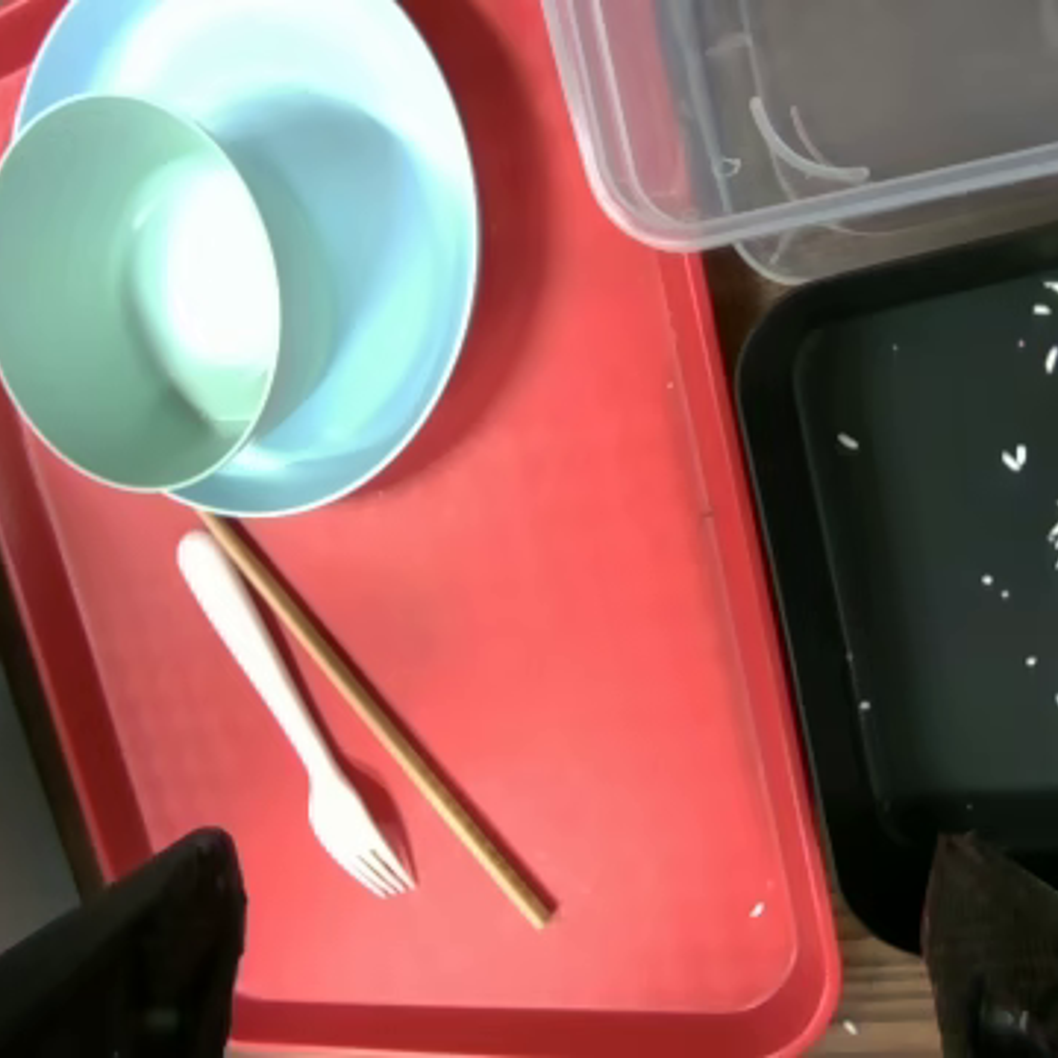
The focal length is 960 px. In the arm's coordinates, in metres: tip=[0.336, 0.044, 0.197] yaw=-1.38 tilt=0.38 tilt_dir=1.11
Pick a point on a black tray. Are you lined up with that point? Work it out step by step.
Black tray: pixel (894, 357)
Going straight down, the gripper lands at: (785, 528)
Offset right in the picture: about 0.026 m
Offset up in the picture: about 0.047 m
Picture right, in the arm's axes = (cos(yaw), sin(yaw)) = (cos(-1.38), sin(-1.38)) = (0.190, -0.982)
Picture up, in the arm's axes = (-sin(yaw), cos(yaw)) = (0.982, 0.190)
Move = offset right * picture right + offset up * picture up = 0.026 * (0.190, -0.982) + 0.047 * (0.982, 0.190) = (0.051, -0.017) m
New position = tip + move = (0.336, 0.044) + (0.051, -0.017) = (0.387, 0.027) m
Length of the move = sqrt(0.051^2 + (-0.017)^2) = 0.054 m
Lined up (within 0.02 m)? 0.054 >= 0.02, so no
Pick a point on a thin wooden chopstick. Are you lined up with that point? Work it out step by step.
Thin wooden chopstick: pixel (248, 559)
Going straight down, the gripper lands at: (785, 528)
Offset right in the picture: about -0.195 m
Offset up in the picture: about -0.028 m
Picture right, in the arm's axes = (cos(yaw), sin(yaw)) = (cos(-1.38), sin(-1.38)) = (0.190, -0.982)
Picture up, in the arm's axes = (-sin(yaw), cos(yaw)) = (0.982, 0.190)
Move = offset right * picture right + offset up * picture up = -0.195 * (0.190, -0.982) + (-0.028) * (0.982, 0.190) = (-0.065, 0.186) m
New position = tip + move = (0.336, 0.044) + (-0.065, 0.186) = (0.271, 0.230) m
Length of the move = sqrt((-0.065)^2 + 0.186^2) = 0.197 m
Lined up (within 0.02 m)? 0.197 >= 0.02, so no
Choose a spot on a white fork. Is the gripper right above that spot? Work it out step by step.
White fork: pixel (351, 839)
Going straight down, the gripper lands at: (785, 528)
Offset right in the picture: about -0.156 m
Offset up in the picture: about -0.132 m
Picture right, in the arm's axes = (cos(yaw), sin(yaw)) = (cos(-1.38), sin(-1.38)) = (0.190, -0.982)
Picture up, in the arm's axes = (-sin(yaw), cos(yaw)) = (0.982, 0.190)
Move = offset right * picture right + offset up * picture up = -0.156 * (0.190, -0.982) + (-0.132) * (0.982, 0.190) = (-0.159, 0.128) m
New position = tip + move = (0.336, 0.044) + (-0.159, 0.128) = (0.177, 0.172) m
Length of the move = sqrt((-0.159)^2 + 0.128^2) = 0.204 m
Lined up (within 0.02 m)? 0.204 >= 0.02, so no
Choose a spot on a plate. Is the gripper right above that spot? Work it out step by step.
Plate: pixel (307, 77)
Going straight down, the gripper lands at: (785, 528)
Offset right in the picture: about -0.156 m
Offset up in the picture: about 0.133 m
Picture right, in the arm's axes = (cos(yaw), sin(yaw)) = (cos(-1.38), sin(-1.38)) = (0.190, -0.982)
Picture up, in the arm's axes = (-sin(yaw), cos(yaw)) = (0.982, 0.190)
Move = offset right * picture right + offset up * picture up = -0.156 * (0.190, -0.982) + 0.133 * (0.982, 0.190) = (0.101, 0.178) m
New position = tip + move = (0.336, 0.044) + (0.101, 0.178) = (0.437, 0.222) m
Length of the move = sqrt(0.101^2 + 0.178^2) = 0.205 m
Lined up (within 0.02 m)? 0.205 >= 0.02, so no
